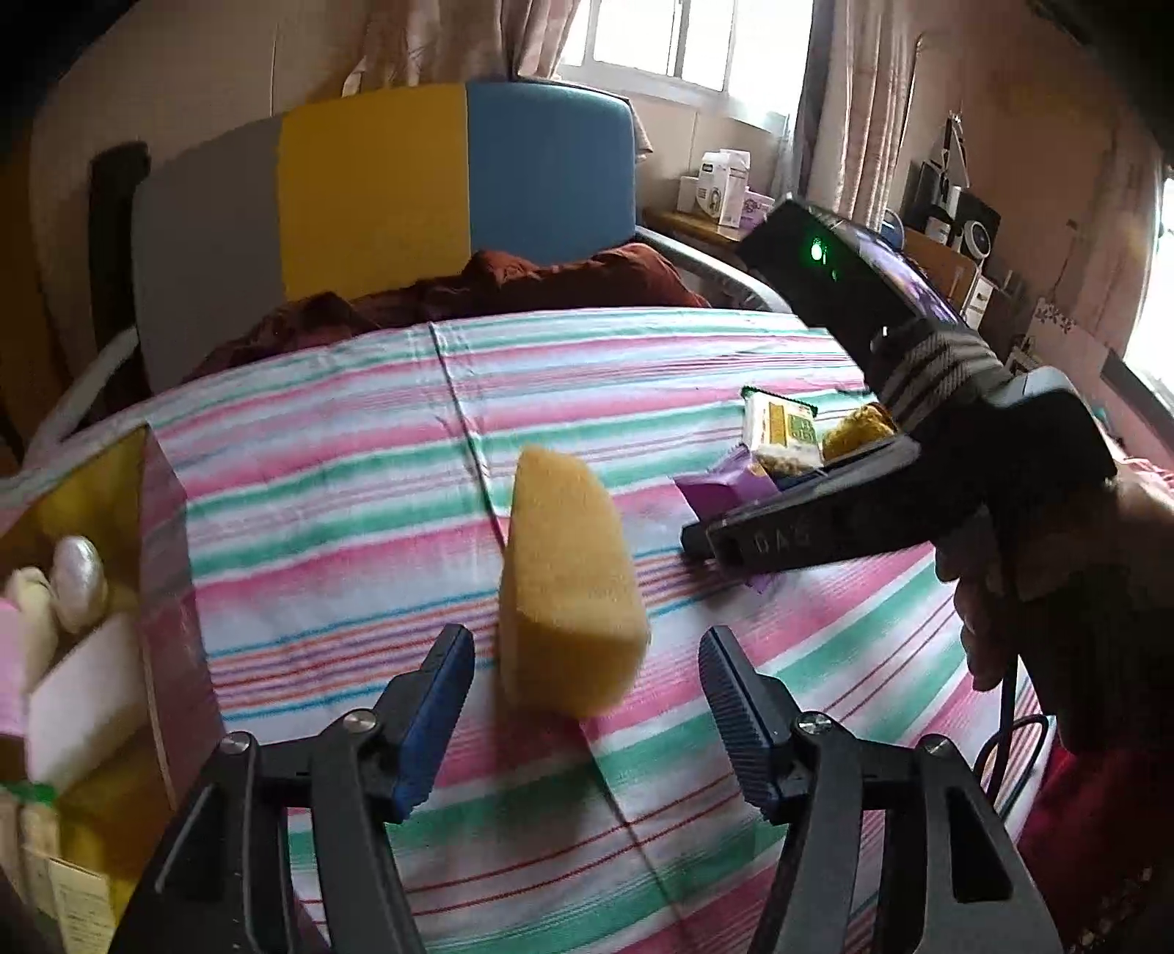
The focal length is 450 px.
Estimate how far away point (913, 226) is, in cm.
141.1
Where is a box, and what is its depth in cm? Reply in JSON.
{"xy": [723, 177], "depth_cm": 91.9}
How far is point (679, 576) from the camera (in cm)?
19.5
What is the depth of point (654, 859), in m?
0.108
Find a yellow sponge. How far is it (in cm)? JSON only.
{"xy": [572, 627], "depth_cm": 10.6}
